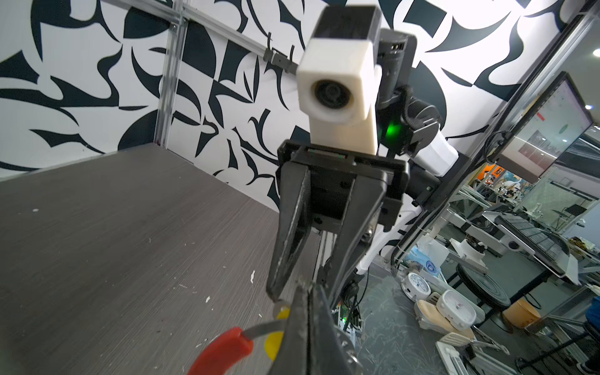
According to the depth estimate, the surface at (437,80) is 614 mm from the camera.
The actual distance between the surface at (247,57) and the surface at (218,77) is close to 127 mm.
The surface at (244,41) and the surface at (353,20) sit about 695 mm from each other.
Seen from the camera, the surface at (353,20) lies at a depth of 93 mm.
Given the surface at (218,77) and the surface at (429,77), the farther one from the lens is the surface at (218,77).
